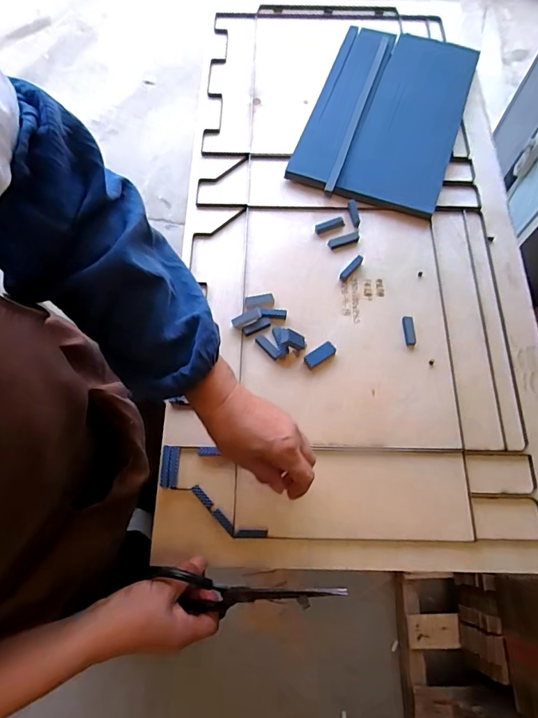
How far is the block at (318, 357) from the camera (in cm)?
51.6
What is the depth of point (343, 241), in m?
0.57
